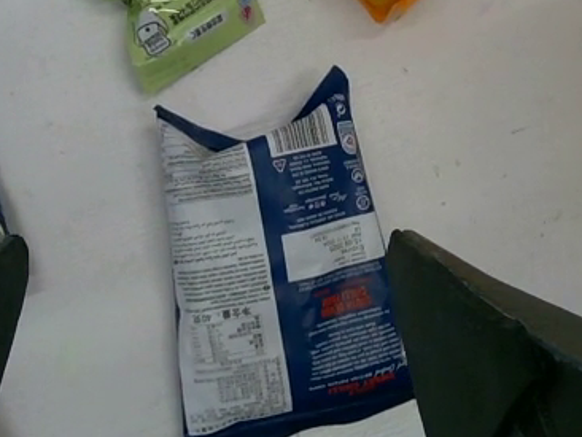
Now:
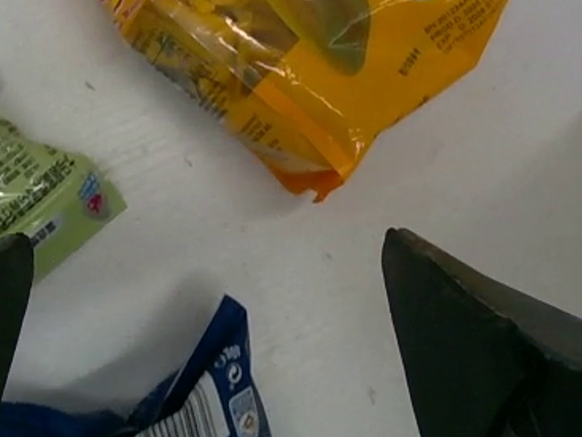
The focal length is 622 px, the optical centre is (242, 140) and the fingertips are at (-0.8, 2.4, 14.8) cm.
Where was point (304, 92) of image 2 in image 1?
out of view
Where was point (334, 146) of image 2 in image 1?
out of view
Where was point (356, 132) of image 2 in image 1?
out of view
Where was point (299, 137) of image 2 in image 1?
out of view
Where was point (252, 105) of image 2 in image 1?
out of view
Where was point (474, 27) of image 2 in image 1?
out of view
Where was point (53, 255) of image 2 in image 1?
[219, 41]
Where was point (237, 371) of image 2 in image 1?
[342, 107]
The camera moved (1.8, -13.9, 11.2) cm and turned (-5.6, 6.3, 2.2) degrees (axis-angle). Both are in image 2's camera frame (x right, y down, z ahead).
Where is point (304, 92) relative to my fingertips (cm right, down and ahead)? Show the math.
Match in image 1: out of view, so can't triangulate
Depth by eye ~ 22.0 cm
Right of the camera = (x - centre x) * depth / focal length = (304 - 242) * 22.0 / 622 = 2.2 cm
Down from the camera = (y - centre y) * depth / focal length = (92 - 140) * 22.0 / 622 = -1.7 cm
From the fingertips = (right, down, depth) - fingertips = (2.2, -1.7, 22.0) - (-0.8, 2.4, 14.8) = (3.0, -4.1, 7.2) cm
Would closing now pinch that exact spot? no
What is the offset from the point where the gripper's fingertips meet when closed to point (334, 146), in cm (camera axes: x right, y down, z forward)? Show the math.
Match in image 1: out of view, so can't triangulate
Depth by eye ~ 21.9 cm
Right of the camera = (x - centre x) * depth / focal length = (334 - 242) * 21.9 / 622 = 3.2 cm
Down from the camera = (y - centre y) * depth / focal length = (146 - 140) * 21.9 / 622 = 0.2 cm
From the fingertips = (right, down, depth) - fingertips = (3.2, 0.2, 21.9) - (-0.8, 2.4, 14.8) = (4.0, -2.2, 7.1) cm
Would closing now pinch that exact spot? no
